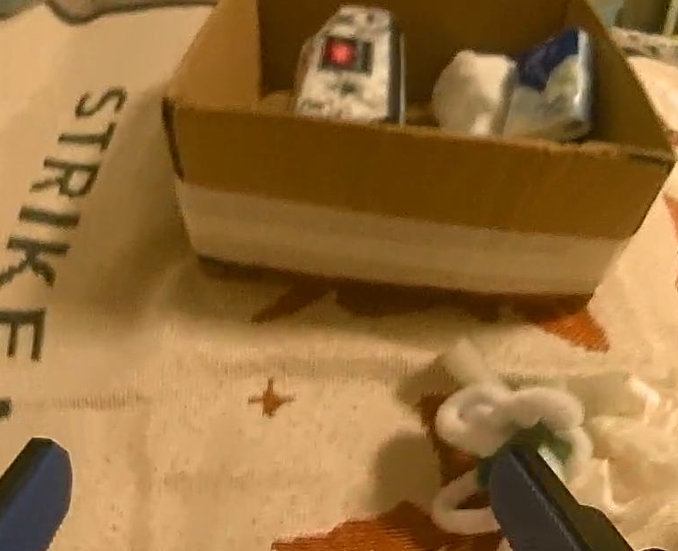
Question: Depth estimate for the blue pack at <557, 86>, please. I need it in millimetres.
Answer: 273mm

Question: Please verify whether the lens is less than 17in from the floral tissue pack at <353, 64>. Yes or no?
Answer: yes

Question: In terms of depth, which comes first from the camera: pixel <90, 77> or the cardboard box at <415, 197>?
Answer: the cardboard box at <415, 197>

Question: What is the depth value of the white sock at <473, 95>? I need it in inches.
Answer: 12.3in

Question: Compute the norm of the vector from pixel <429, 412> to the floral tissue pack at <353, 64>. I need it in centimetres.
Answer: 16.9cm

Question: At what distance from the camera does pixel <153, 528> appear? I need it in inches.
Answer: 7.8in

